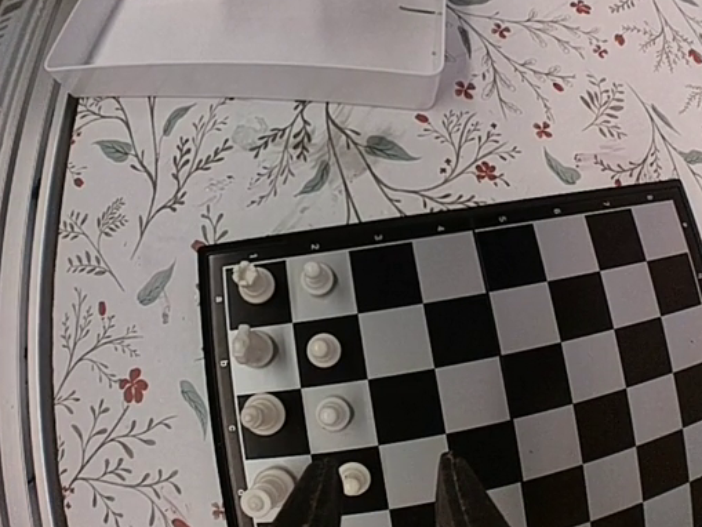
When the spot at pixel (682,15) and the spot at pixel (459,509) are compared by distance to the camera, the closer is the spot at pixel (459,509).
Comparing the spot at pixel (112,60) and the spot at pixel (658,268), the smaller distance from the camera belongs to the spot at pixel (658,268).
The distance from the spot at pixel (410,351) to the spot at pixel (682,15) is 36.1 cm.
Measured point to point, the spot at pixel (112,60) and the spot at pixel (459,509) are 35.1 cm apart.
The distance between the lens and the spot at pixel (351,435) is 20.8 cm.
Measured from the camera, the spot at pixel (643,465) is 19.3 cm away.
